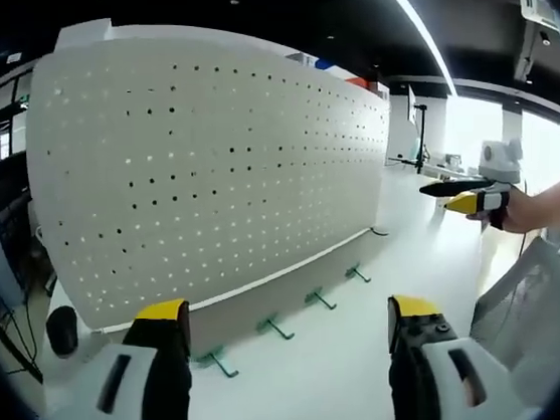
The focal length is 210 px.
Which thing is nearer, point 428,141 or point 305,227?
point 305,227

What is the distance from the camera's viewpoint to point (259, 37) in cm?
236.5

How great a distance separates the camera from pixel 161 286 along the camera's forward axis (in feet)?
0.811

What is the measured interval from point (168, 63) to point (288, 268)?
38.2 cm

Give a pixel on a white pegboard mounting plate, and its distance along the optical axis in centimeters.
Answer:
(214, 168), 25.1 centimeters

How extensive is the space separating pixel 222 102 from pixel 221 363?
0.319m

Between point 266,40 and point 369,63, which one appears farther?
point 369,63

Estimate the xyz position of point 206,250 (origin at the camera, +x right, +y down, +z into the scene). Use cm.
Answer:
(-10.1, 5.6, 27.8)

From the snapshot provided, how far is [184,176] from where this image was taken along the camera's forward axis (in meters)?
0.230

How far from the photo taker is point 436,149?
4.090 metres

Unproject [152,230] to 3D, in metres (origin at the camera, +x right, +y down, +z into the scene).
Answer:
(-0.153, 0.026, 0.222)

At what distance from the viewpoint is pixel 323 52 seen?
2893mm

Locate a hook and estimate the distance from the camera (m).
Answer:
[275,328], 0.264 m

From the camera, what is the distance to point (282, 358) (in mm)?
221

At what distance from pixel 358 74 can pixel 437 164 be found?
2545 mm

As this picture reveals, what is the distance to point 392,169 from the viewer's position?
6.004ft

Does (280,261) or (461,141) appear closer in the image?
(280,261)

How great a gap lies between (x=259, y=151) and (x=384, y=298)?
0.317 m

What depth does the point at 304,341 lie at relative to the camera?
0.247m

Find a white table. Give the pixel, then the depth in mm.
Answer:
[344, 359], 214 mm
